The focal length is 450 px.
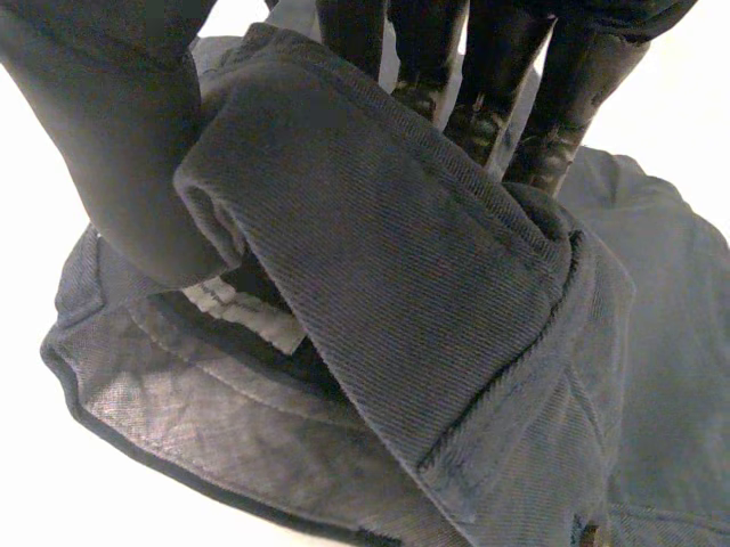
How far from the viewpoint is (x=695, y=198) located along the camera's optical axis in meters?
0.543

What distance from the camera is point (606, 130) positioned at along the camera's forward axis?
24.54 inches

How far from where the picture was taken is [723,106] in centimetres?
55.9

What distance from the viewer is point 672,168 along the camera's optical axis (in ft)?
1.919

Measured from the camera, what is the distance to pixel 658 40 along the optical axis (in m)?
0.583

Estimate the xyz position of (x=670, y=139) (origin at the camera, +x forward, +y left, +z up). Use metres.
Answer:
(0.606, -0.421, 0.178)

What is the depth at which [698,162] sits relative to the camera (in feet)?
1.941

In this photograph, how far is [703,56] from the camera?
558 millimetres

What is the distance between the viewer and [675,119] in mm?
595

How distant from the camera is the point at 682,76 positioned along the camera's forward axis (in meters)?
0.577
